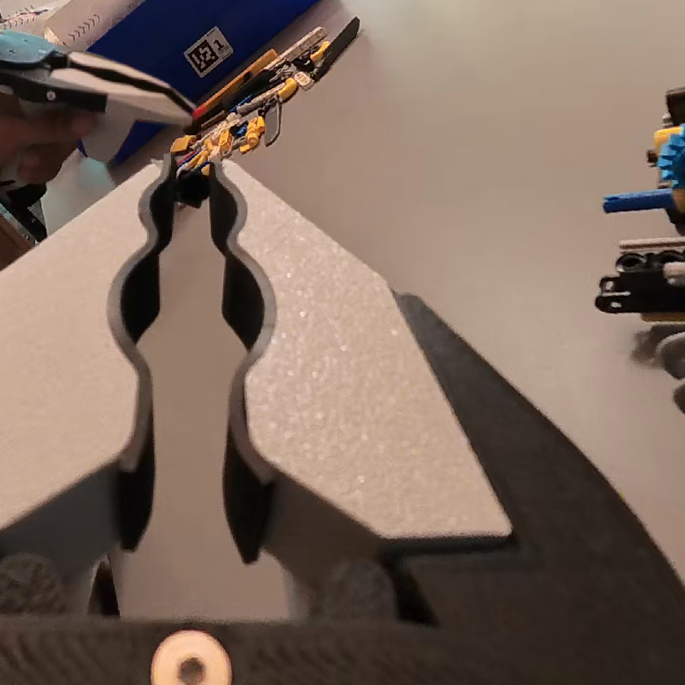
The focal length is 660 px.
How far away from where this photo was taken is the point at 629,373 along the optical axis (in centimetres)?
19.8

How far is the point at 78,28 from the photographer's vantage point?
508 millimetres

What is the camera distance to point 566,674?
0.065m

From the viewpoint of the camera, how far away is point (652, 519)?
17.4 centimetres

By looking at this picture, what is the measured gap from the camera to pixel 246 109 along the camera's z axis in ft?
1.573

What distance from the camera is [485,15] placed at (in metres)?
0.382

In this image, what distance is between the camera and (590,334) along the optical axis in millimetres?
211

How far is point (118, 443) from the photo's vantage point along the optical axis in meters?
0.072

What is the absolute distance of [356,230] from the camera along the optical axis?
0.304 metres
